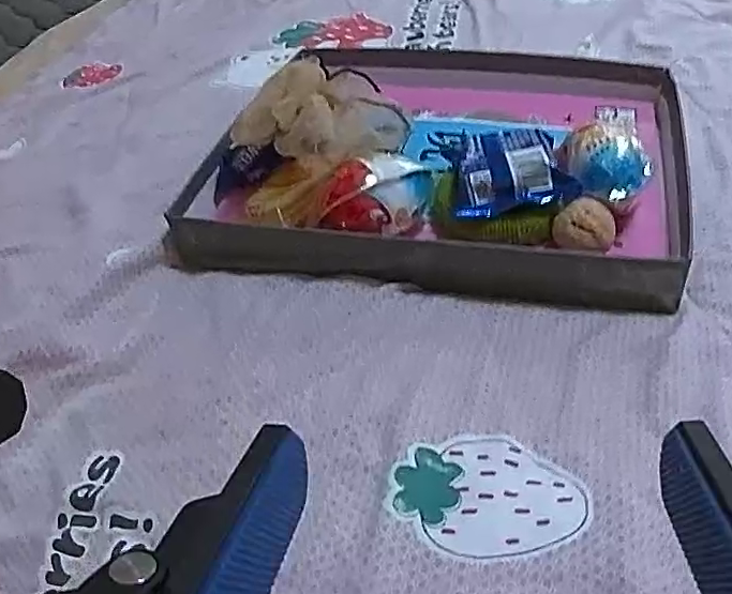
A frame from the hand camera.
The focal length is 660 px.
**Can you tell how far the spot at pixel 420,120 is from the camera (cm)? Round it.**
47 centimeters

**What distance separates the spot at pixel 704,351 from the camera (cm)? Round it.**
28 centimeters

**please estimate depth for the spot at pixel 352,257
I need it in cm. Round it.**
35 centimeters

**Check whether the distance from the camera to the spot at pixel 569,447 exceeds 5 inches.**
Yes

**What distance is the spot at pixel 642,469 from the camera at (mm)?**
242 millimeters

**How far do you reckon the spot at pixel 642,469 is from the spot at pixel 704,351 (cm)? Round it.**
8 centimeters

